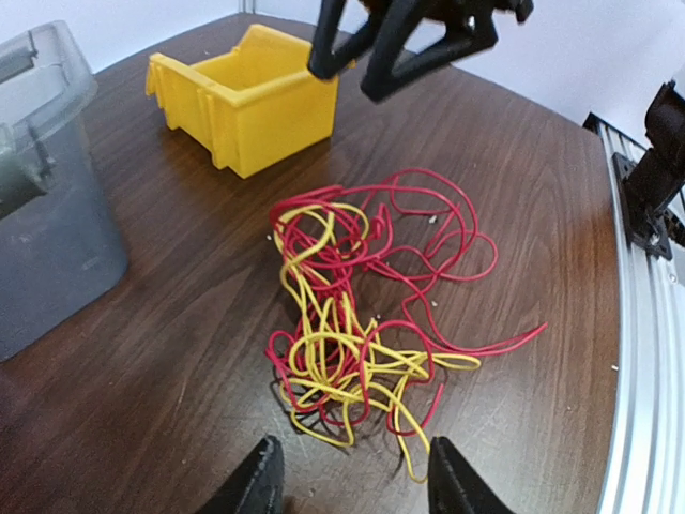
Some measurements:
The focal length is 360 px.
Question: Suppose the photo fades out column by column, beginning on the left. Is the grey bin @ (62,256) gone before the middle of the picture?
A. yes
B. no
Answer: A. yes

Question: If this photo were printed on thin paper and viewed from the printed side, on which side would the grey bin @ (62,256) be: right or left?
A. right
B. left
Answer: B. left

